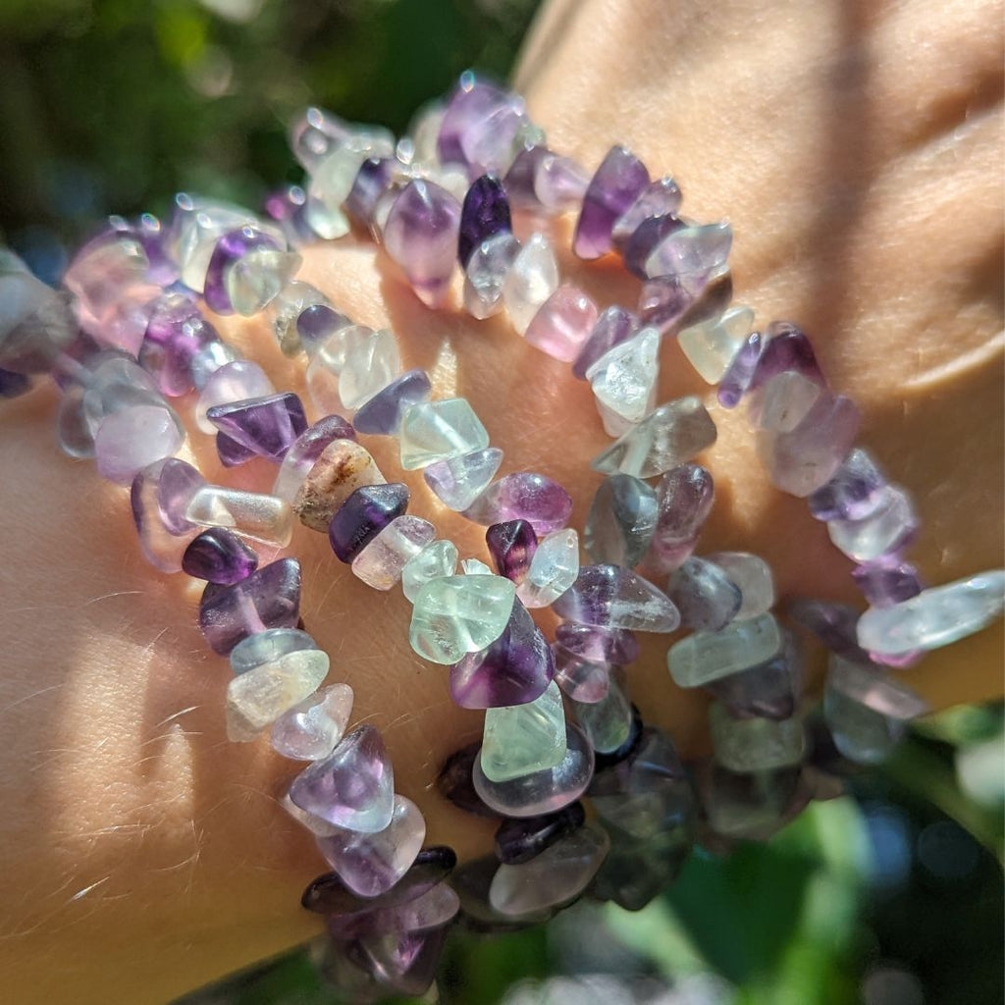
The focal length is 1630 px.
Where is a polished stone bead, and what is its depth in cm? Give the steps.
Location: (396, 895)
Opposite edges: (304, 908), (455, 864)
Size in pixels = sqrt((455 - 304)^2 + (908 - 864)^2) = 157 px
Physical size: about 1.1 cm
Depth = focal length * physical size / size in pixels = 1630 * 1.1 / 157 = 11.4 cm
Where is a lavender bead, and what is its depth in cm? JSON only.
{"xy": [424, 238], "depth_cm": 12.3}
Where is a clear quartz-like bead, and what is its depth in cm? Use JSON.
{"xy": [723, 652], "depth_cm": 12.2}
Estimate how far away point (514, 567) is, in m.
0.115
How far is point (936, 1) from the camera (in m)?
0.138
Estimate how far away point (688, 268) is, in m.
0.125
